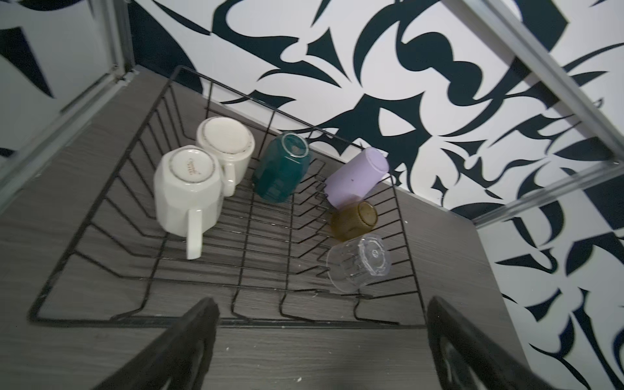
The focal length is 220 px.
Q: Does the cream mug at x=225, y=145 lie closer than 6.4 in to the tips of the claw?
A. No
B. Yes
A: A
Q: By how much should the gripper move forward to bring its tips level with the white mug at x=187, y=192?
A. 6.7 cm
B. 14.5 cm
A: B
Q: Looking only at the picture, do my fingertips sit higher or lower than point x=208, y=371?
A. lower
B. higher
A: B
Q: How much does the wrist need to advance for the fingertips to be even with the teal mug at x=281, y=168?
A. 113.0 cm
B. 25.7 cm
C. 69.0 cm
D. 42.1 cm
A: B
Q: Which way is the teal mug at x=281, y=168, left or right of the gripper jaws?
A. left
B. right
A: A
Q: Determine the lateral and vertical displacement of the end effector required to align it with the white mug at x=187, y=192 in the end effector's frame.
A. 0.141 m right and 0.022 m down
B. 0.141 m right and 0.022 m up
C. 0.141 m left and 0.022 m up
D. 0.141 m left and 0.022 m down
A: D
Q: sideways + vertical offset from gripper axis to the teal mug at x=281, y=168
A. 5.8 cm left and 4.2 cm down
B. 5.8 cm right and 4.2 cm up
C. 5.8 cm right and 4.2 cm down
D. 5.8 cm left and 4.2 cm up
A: A
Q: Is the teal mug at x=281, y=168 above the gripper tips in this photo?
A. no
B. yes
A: B
